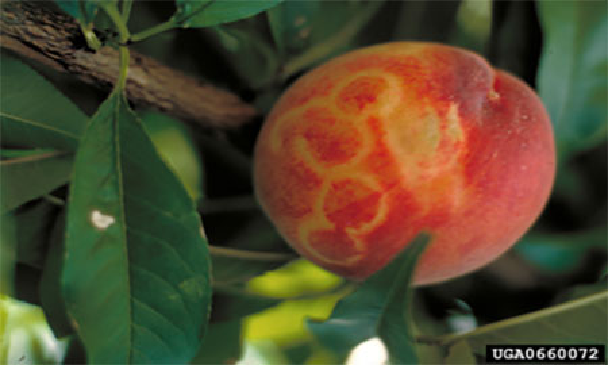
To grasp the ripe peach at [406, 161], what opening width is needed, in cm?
Roughly 6.7 centimeters.
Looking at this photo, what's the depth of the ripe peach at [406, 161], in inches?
It's roughly 8.3 inches from the lens.
